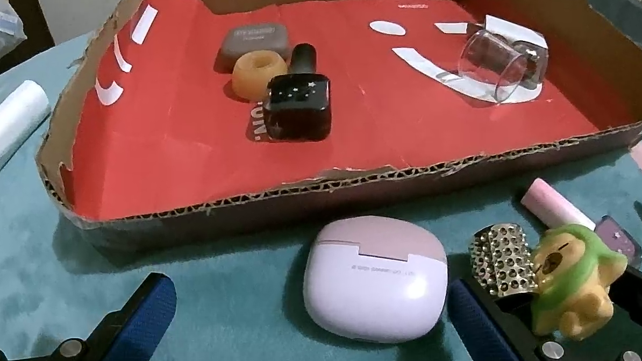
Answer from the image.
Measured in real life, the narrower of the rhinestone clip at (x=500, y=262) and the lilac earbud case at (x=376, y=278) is the rhinestone clip.
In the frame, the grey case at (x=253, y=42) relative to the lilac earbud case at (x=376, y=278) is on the left.
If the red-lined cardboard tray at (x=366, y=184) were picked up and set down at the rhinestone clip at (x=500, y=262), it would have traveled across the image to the right.
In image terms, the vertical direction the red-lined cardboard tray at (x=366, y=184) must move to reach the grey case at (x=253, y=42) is up.
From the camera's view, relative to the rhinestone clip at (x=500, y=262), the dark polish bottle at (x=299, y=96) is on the left.
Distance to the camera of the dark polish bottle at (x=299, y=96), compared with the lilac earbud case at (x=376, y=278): farther.
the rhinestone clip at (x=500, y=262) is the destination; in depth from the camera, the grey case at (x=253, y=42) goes closer
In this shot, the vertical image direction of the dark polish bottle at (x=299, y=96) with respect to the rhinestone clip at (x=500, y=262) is up.
